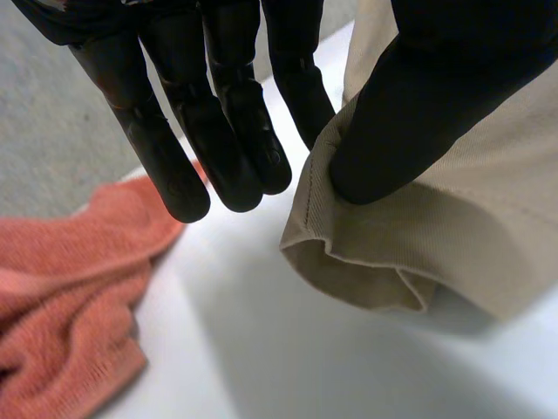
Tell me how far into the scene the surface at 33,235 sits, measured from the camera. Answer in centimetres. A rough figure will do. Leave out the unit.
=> 19
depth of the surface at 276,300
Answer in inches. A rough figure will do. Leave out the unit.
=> 7
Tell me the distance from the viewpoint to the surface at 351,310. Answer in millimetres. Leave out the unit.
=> 148
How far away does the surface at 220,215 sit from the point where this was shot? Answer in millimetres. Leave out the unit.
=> 253
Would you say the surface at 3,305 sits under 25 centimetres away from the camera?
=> Yes.
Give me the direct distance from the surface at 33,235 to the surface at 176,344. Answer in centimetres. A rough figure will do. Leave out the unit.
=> 11
